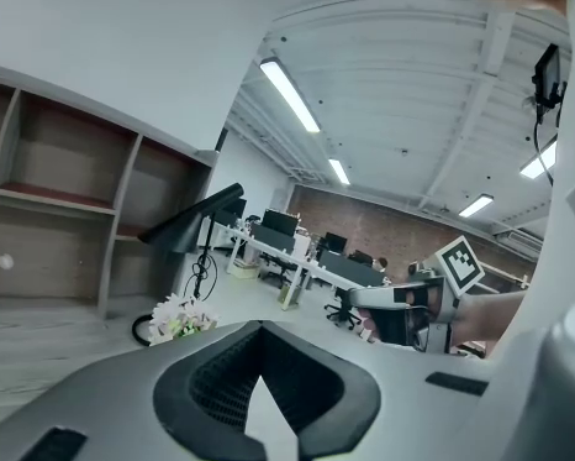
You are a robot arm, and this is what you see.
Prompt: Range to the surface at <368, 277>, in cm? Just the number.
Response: 215.1

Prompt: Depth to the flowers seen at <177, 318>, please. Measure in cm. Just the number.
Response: 35.2

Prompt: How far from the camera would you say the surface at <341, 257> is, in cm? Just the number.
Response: 232.0

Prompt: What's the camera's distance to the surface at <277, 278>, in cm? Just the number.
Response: 381.2

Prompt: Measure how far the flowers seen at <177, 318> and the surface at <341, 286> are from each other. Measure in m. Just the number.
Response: 2.097

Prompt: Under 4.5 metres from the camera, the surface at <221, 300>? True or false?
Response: True

